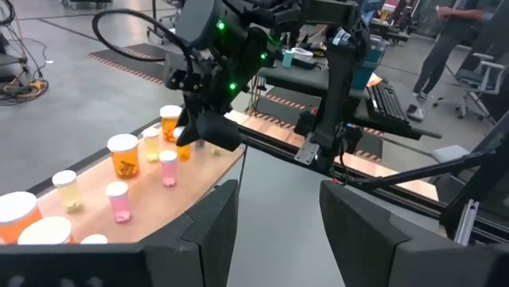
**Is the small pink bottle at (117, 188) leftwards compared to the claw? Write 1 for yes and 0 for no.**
1

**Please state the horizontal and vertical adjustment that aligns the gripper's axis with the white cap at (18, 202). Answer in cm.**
28.8 cm to the left and 10.8 cm down

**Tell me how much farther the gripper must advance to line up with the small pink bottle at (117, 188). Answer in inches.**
8.2 in

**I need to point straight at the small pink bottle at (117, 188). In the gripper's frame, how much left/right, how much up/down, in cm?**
19.9 cm to the left and 11.6 cm down

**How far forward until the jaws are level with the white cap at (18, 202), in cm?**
15.9 cm

